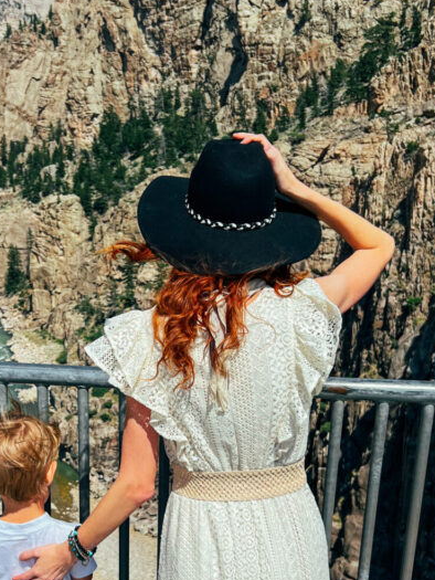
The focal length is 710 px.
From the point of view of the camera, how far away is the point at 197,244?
1851 millimetres

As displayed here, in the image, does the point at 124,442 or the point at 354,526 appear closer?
the point at 124,442

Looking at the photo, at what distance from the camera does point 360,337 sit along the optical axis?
33.2 metres

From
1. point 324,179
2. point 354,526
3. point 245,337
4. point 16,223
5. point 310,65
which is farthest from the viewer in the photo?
point 16,223

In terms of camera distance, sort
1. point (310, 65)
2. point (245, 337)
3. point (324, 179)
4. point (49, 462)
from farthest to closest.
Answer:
point (310, 65), point (324, 179), point (49, 462), point (245, 337)

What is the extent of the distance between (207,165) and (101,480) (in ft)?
136

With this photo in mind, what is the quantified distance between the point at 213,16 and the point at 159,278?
44586mm

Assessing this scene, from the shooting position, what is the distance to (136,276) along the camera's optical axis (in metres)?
52.9

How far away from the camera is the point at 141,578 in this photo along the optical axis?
112 feet

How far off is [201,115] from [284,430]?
77381 mm

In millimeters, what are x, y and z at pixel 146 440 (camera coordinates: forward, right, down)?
(1910, -194, 411)

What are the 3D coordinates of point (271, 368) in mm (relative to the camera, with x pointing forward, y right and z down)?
(1875, 139, 208)

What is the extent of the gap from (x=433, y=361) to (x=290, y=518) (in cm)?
2488

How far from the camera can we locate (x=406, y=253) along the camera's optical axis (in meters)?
31.2

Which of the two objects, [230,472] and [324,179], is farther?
[324,179]

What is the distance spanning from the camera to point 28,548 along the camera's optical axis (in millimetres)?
2240

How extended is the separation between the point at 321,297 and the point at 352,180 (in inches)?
1512

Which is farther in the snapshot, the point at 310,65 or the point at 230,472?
the point at 310,65

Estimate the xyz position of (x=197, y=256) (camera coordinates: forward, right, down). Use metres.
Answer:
(1.85, -0.05, -0.08)

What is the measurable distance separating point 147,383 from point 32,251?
72329 mm

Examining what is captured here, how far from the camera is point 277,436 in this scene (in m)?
1.92

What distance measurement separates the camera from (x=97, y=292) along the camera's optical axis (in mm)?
58878

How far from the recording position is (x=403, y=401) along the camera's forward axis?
2469 millimetres
